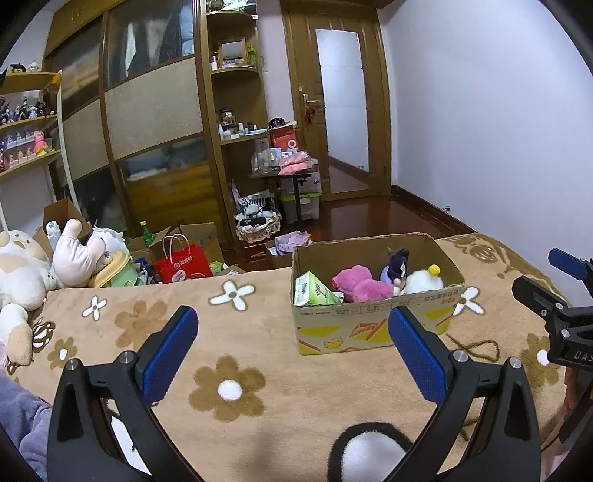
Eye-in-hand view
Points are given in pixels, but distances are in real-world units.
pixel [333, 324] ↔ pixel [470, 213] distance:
1529 mm
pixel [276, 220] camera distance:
1367 mm
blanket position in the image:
[259, 334]
